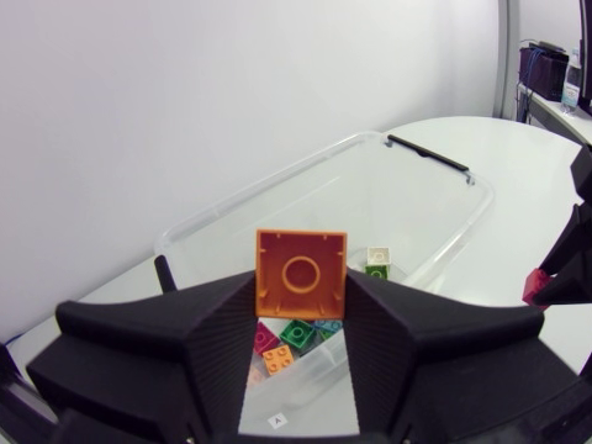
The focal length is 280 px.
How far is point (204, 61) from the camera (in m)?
0.400
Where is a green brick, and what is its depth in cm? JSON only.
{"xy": [299, 332], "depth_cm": 30.6}
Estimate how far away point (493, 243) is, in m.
0.367
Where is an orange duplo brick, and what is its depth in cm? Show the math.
Location: (301, 257)
Edges: (300, 318), (301, 231)
Size in the image = √((301 - 300)² + (318 - 231)²) = 87 px
True size ≈ 3.2 cm
Depth = focal length × true size / size in the image = 280 × 3.2 / 87 = 10.3 cm
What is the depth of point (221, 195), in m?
0.530
